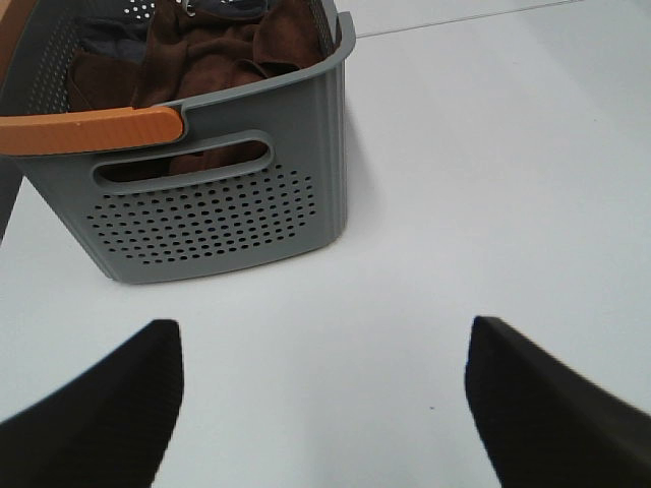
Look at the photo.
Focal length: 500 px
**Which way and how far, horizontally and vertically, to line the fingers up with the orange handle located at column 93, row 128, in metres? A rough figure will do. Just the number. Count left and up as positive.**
[0.13, 0.02]

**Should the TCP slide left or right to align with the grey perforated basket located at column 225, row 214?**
left

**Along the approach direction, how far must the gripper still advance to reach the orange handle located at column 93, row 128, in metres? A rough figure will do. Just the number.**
0.20

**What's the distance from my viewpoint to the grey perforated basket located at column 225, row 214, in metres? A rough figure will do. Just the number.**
0.39

